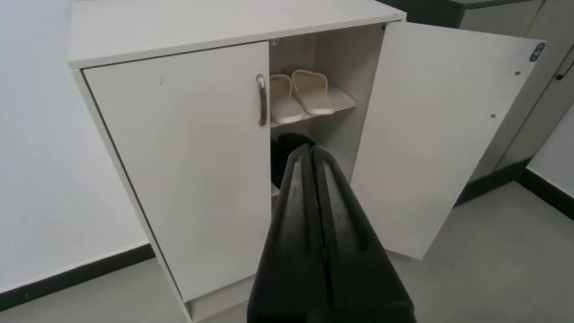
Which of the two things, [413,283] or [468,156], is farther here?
[413,283]

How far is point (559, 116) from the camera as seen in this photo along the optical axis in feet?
4.290

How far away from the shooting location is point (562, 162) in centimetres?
141.3

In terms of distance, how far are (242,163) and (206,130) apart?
12.0 centimetres

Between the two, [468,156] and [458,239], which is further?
[458,239]

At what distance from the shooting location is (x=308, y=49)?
0.945 m

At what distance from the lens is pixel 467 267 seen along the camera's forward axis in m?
1.227

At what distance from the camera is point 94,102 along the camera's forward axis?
432 mm

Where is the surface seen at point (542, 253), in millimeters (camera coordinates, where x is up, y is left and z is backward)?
(-390, -1083, -1295)

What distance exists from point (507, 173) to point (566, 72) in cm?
55.0

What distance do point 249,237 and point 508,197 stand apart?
4.405 ft

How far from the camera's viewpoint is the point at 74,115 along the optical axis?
75.3cm

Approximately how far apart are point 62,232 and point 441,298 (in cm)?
130.6

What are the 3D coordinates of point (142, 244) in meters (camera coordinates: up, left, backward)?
(-0.297, 0.518, -1.103)

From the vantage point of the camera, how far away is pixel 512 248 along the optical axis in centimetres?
130.1

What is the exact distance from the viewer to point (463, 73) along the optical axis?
2.087 ft

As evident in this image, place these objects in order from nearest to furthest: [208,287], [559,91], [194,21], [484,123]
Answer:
[194,21] < [484,123] < [208,287] < [559,91]

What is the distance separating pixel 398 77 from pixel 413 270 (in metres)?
0.832

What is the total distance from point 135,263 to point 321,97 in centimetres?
90.2

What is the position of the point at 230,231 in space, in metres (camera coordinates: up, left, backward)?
(-0.174, 0.139, -0.764)

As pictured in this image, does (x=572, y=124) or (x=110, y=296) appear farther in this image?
(x=572, y=124)

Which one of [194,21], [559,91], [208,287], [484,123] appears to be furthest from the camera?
[559,91]

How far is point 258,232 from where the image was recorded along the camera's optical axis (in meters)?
0.828
